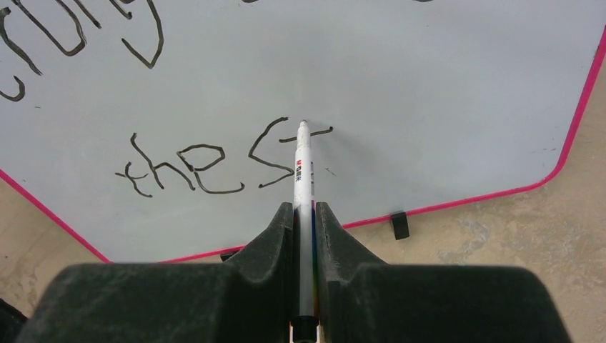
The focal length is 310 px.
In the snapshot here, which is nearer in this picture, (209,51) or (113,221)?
(209,51)

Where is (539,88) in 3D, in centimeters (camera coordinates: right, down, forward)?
(14.6, -5.6, 19.4)

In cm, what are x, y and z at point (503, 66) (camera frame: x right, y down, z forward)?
(11.7, -6.6, 18.4)

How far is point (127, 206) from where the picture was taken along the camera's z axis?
25.7cm

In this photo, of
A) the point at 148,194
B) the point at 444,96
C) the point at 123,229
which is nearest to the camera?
the point at 444,96

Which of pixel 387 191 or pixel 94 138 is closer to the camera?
pixel 94 138

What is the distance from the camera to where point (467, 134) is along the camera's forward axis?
21.8 cm

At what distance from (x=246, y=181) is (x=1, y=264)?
0.337 m

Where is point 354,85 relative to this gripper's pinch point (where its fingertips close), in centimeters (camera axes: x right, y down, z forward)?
(3.0, -7.2, 4.2)

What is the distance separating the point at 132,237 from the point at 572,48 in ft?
1.162

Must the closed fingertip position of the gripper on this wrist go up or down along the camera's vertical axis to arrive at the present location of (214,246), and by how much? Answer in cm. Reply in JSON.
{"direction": "down", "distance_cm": 5.0}

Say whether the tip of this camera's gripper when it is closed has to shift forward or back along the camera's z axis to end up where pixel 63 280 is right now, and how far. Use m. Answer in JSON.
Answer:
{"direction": "back", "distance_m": 0.115}

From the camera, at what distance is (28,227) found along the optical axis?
0.358 meters

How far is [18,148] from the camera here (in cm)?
21.6

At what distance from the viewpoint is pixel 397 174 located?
24.2 centimetres

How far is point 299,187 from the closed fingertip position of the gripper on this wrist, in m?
0.012

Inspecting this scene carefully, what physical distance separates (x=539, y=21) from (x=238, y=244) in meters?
0.273

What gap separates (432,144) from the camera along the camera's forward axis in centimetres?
22.4

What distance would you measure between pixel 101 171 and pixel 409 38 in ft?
0.766

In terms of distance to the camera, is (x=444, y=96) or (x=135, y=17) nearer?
(x=135, y=17)

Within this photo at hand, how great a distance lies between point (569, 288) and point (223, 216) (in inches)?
12.26

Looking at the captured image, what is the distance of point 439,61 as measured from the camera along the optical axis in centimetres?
18.2

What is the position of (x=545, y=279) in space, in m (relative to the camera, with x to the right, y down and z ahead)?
(0.212, 0.092, 0.275)

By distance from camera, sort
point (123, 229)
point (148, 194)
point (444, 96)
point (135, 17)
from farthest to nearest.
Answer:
point (123, 229)
point (148, 194)
point (444, 96)
point (135, 17)

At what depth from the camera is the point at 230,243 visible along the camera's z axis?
0.291m

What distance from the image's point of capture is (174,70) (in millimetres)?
183

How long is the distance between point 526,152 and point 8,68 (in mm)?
344
